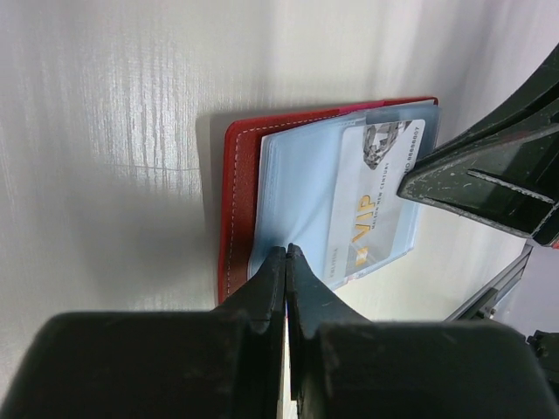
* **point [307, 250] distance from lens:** 16 cm
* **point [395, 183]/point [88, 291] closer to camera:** point [88, 291]
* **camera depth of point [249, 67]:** 12 cm
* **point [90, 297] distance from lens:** 10 cm
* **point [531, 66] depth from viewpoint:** 32 cm
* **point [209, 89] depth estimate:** 11 cm
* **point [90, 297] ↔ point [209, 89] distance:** 7 cm
